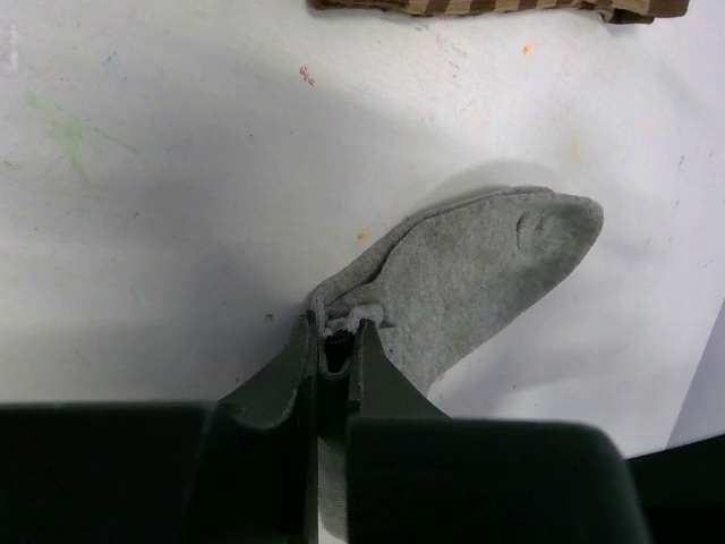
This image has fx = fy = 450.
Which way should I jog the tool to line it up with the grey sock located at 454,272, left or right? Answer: Right.
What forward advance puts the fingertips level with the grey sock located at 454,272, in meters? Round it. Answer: 0.04 meters.
